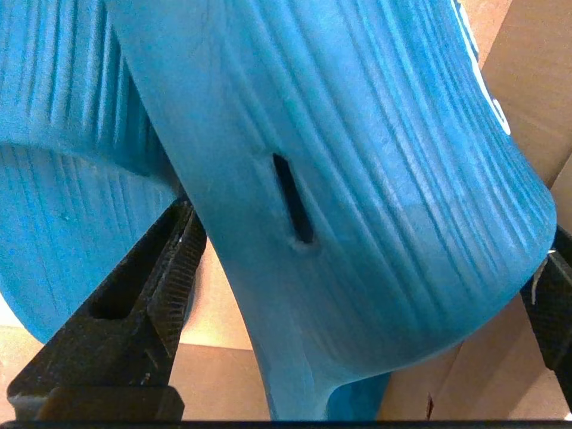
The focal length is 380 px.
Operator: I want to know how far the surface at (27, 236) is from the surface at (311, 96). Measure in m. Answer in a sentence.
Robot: The 3D distance between the surface at (27, 236) and the surface at (311, 96) comes to 0.154 meters.
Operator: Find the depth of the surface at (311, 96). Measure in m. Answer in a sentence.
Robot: The z-distance from the camera to the surface at (311, 96) is 0.065 meters.
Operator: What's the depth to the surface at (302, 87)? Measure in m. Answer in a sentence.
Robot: From the viewpoint of this photo, the surface at (302, 87) is 0.065 meters away.
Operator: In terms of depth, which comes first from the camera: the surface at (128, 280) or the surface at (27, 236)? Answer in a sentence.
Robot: Measured from the camera, the closer of the surface at (128, 280) and the surface at (27, 236) is the surface at (128, 280).
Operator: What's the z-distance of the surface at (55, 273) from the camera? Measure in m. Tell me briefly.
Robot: The surface at (55, 273) is at a depth of 0.174 meters.
